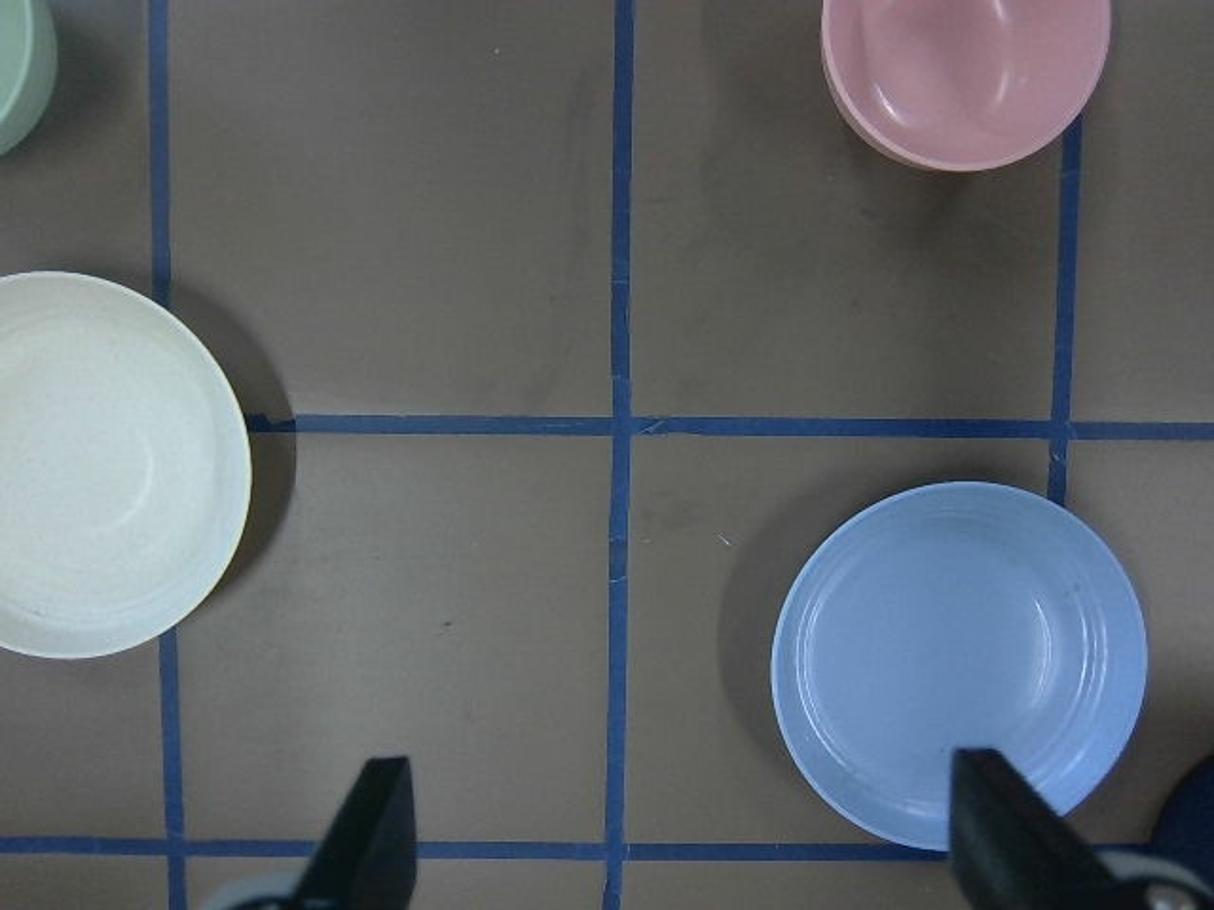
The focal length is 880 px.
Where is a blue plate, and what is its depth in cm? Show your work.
Pixel: (962, 615)
Edge pixels: (778, 714), (1138, 605)
Size in pixels = √((1138 - 778)² + (714 - 605)²) = 376 px
Real size ≈ 19.7 cm
Distance from the camera = focal length · real size / size in pixels = 880 · 19.7 / 376 = 46.1 cm
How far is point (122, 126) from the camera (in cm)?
46.1
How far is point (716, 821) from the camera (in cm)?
49.4
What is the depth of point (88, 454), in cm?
46.8
